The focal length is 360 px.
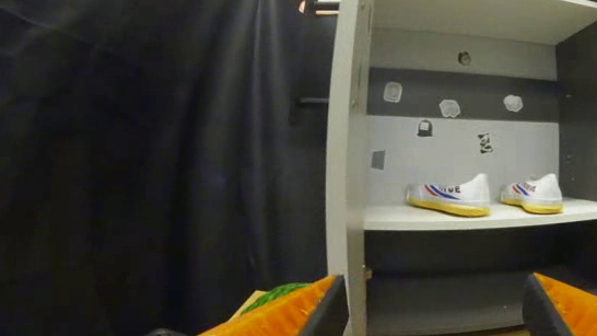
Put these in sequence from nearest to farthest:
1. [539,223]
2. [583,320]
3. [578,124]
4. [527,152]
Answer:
[583,320], [539,223], [578,124], [527,152]

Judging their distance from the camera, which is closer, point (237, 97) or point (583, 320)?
point (583, 320)

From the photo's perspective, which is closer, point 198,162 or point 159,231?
point 159,231

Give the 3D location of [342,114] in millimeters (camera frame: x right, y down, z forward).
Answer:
(29, -41, 231)

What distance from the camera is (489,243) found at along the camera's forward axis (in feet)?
2.21

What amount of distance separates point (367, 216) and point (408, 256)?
0.886 ft

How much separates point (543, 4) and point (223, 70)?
0.84m

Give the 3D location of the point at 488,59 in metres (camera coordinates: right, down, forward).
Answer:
(0.415, -0.278, 0.662)

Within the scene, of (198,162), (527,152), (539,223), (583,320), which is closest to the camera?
(583,320)

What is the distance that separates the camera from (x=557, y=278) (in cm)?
53.3

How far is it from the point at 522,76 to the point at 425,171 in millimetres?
343

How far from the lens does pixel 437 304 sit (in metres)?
0.53

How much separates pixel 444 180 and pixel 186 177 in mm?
613

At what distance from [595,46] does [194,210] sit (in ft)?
3.33

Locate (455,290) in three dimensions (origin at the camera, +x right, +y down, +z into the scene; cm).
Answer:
(27.1, 27.3, 57.7)

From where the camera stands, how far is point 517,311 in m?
0.45

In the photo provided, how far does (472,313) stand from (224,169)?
741 millimetres

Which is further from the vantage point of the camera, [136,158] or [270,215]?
[270,215]

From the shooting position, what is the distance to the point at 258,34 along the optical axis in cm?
105.9

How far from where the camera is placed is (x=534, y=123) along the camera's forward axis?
0.65 m

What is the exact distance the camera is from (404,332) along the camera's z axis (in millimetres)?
454

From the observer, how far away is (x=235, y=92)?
1.01 m

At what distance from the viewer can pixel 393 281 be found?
65.6cm
